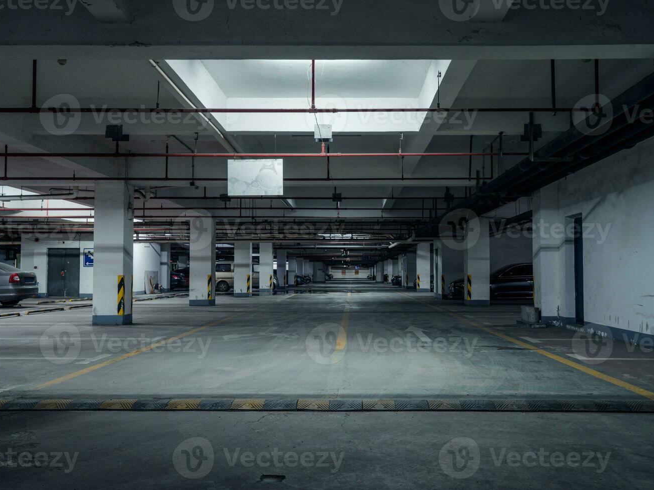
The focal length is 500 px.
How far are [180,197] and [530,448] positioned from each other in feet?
47.5

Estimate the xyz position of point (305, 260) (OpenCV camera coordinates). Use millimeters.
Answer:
(-2782, 1977, 64199)

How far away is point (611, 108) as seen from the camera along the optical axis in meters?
6.31

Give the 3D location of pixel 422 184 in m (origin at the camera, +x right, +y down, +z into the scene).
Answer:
(2.44, -1.56, 12.73)

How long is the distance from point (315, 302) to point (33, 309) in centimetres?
1039

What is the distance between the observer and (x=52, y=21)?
4765mm

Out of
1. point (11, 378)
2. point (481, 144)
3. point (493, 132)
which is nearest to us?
point (11, 378)

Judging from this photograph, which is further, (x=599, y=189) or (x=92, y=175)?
(x=92, y=175)

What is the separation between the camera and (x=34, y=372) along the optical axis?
6422 millimetres

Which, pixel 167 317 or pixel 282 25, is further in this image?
pixel 167 317

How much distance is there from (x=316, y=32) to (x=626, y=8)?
298 centimetres

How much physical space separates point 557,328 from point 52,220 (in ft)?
64.7

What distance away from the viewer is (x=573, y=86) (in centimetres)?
807

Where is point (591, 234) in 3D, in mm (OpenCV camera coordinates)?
(5625, -229, 10532)

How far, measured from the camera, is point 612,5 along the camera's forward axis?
4778 mm

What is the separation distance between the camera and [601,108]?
664 centimetres

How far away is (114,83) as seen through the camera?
311 inches

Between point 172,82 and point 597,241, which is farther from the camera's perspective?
point 597,241

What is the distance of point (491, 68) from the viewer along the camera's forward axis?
7.29 meters

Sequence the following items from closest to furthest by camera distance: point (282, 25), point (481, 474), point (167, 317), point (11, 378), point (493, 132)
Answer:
point (481, 474) → point (282, 25) → point (11, 378) → point (493, 132) → point (167, 317)

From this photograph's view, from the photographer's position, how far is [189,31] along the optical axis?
187 inches

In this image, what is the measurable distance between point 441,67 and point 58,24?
4.51 meters

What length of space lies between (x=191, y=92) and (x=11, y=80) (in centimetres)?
323
